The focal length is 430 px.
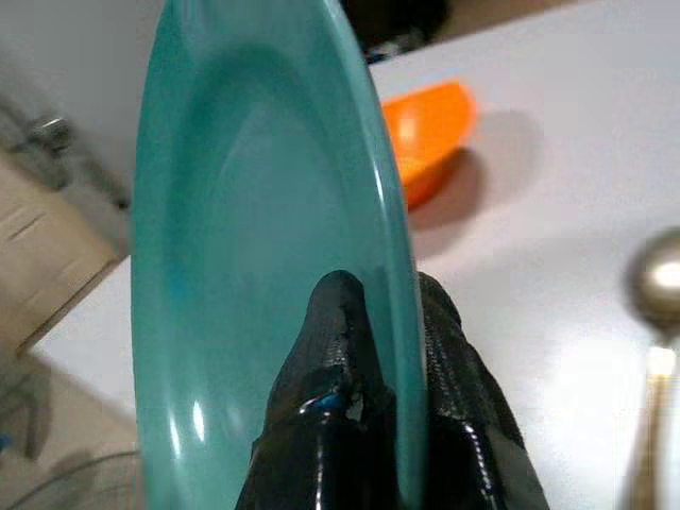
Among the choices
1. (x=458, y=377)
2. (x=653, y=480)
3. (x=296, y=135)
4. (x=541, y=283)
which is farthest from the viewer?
(x=541, y=283)

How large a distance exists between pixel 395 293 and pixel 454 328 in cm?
2.0

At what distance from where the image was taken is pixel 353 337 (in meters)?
0.070

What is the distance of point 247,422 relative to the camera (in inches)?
6.61

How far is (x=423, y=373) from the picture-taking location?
60mm

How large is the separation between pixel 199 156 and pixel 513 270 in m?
0.217

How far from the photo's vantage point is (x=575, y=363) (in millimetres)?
225

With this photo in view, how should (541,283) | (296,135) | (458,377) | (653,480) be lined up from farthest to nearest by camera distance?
1. (541,283)
2. (653,480)
3. (296,135)
4. (458,377)

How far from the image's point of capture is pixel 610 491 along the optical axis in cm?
18.0

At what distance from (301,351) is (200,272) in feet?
0.424

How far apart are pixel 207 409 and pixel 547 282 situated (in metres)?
0.212

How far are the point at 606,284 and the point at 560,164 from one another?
0.445ft

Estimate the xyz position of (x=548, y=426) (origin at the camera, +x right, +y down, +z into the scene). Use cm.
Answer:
(10.1, 8.6, 20.9)

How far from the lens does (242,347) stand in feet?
0.543

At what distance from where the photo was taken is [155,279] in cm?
20.4

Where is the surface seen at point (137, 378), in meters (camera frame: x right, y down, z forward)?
(-0.097, 0.061, 0.205)

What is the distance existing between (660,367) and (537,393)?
57 mm

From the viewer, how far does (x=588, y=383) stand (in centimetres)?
21.6

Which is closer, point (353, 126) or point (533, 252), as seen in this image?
point (353, 126)

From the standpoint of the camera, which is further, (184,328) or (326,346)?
(184,328)

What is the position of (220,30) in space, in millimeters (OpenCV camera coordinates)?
(-35, -64, 124)

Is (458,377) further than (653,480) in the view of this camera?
No

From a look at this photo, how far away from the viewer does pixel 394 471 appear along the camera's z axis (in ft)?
0.201
